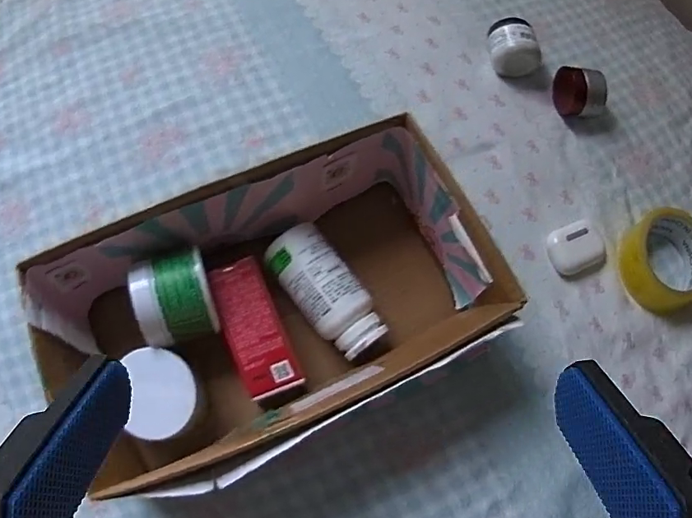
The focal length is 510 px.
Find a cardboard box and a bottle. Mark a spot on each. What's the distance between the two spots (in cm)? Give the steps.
Cardboard box: at (378, 191), depth ≈ 45.2 cm
Bottle: at (301, 258), depth ≈ 38.1 cm
Offset across the image ≈ 8.3 cm
Depth offset = 45.2 − 38.1 = 7.1 cm
Straight-line distance = √(offset across the image² + depth offset²) = √(8.3² + 7.1²) = 10.9 cm
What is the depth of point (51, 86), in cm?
48.4
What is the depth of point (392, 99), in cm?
49.6
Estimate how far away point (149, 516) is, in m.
0.330
